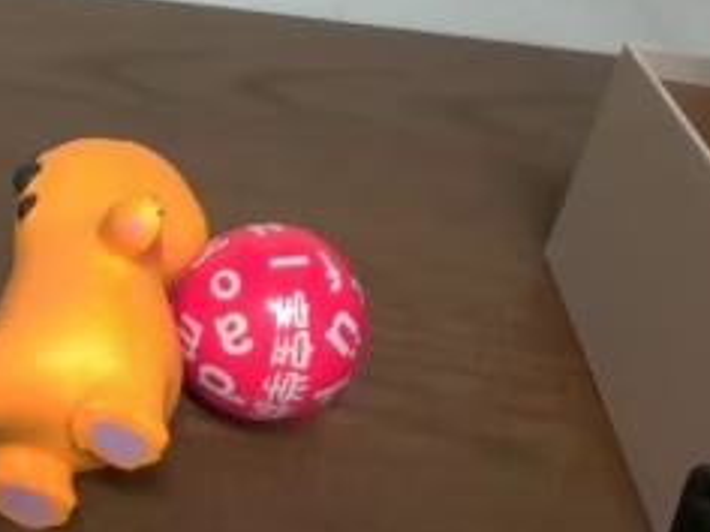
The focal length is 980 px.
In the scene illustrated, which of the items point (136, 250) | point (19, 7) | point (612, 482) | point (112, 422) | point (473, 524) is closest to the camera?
point (112, 422)

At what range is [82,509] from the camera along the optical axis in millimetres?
287

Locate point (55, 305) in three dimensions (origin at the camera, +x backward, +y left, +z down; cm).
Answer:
(-26.0, 8.2, 1.1)

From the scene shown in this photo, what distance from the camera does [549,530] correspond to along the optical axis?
32.6 cm

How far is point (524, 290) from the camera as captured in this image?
428 mm

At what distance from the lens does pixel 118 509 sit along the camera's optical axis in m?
0.290

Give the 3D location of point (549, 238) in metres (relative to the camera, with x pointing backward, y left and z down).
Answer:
(-0.446, -0.082, -0.013)

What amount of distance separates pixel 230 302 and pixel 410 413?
0.294 feet

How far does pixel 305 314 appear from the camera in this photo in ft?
0.969

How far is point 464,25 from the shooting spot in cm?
62.7

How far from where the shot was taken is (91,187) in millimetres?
311

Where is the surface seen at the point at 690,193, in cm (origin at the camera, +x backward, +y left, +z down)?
(-33.7, -10.6, -2.4)

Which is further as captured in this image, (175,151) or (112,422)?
(175,151)

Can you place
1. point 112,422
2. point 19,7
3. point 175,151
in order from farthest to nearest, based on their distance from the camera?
point 19,7
point 175,151
point 112,422

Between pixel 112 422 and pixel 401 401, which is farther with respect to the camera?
pixel 401 401

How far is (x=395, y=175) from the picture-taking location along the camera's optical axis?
1.567 ft

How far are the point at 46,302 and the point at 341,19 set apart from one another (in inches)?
15.59

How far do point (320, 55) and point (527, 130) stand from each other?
0.411 feet

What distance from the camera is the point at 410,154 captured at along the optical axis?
0.497 metres

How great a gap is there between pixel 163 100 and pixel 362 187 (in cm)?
11.5

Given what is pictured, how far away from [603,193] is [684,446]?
0.111 meters

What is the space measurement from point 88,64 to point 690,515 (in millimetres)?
456
